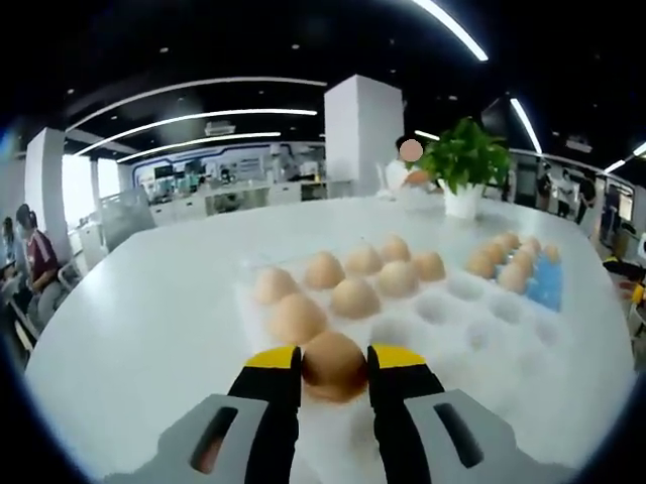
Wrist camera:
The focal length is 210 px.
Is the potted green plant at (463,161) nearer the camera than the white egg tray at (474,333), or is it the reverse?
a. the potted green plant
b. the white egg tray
b
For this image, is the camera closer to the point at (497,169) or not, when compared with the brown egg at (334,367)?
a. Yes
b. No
b
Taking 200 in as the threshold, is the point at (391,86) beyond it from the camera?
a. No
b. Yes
a
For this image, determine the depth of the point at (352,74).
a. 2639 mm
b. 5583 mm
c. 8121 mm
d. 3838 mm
a
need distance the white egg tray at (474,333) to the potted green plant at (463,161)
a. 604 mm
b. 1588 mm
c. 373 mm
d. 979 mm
a
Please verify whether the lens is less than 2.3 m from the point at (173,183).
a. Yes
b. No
b
